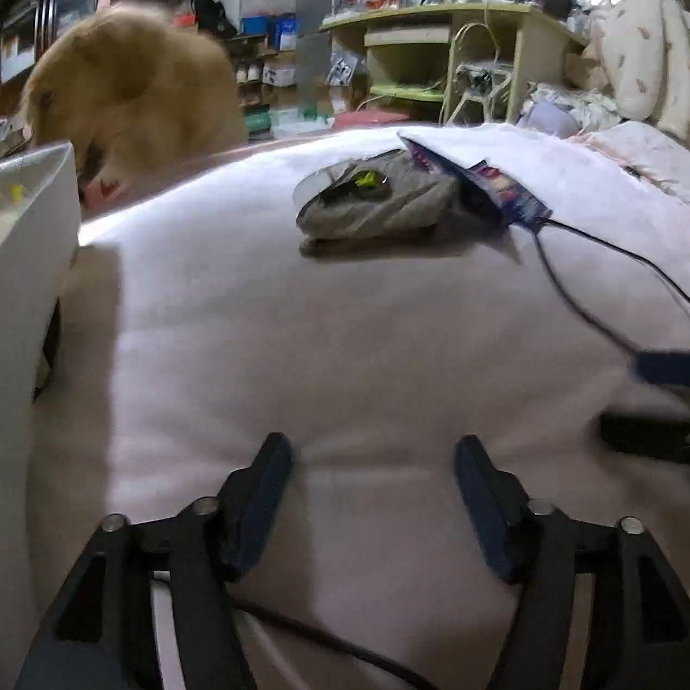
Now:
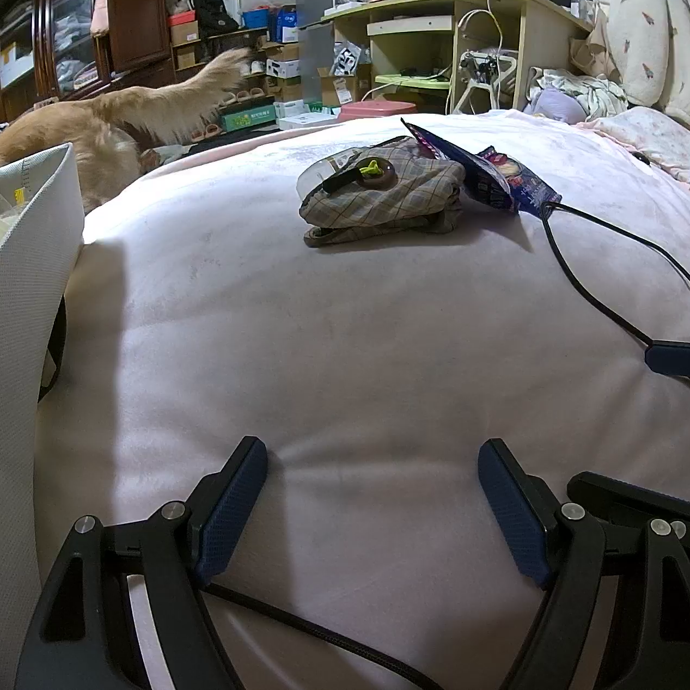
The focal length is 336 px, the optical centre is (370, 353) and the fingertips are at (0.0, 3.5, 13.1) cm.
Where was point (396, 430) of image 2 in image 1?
[390, 438]
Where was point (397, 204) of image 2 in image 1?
[392, 216]
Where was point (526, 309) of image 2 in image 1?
[517, 320]
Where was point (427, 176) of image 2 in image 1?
[421, 190]
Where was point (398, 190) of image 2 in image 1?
[393, 203]
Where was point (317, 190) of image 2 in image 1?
[314, 201]
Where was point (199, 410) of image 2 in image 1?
[195, 414]
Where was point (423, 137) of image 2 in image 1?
[418, 151]
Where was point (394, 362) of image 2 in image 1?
[388, 373]
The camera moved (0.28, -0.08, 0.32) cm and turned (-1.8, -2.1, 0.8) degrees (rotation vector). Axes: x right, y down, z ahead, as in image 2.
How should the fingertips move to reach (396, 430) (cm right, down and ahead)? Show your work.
In image 1: (390, 438)
Lens distortion: small
Without the rotation = (390, 438) rotated by (1.8, 2.1, -0.8) degrees = (403, 427)
Shift in x = 403 - 396 = 7 px, too small to triangulate
Estimated depth: about 11.7 cm
Right of the camera = (x - centre x) * depth / focal length = (396 - 370) * 11.7 / 336 = 0.9 cm
Down from the camera = (y - centre y) * depth / focal length = (430 - 353) * 11.7 / 336 = 2.7 cm
From the fingertips = (right, down, depth) - fingertips = (0.9, 2.7, 11.7) - (0.0, 3.5, 13.1) = (0.9, -0.8, -1.4) cm
Between the fingers? maybe
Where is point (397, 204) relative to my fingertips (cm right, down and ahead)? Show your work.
In image 1: (392, 216)
Lens distortion: small
Without the rotation = (392, 216) rotated by (1.8, 2.1, -0.8) degrees = (403, 203)
Shift in x = 403 - 397 = 6 px, too small to triangulate
Estimated depth: about 16.1 cm
Right of the camera: about 1.4 cm
Down from the camera: about -7.7 cm
From the fingertips = (right, down, depth) - fingertips = (1.4, -7.7, 16.1) - (0.0, 3.5, 13.1) = (1.4, -11.2, 3.0) cm
Between the fingers? no
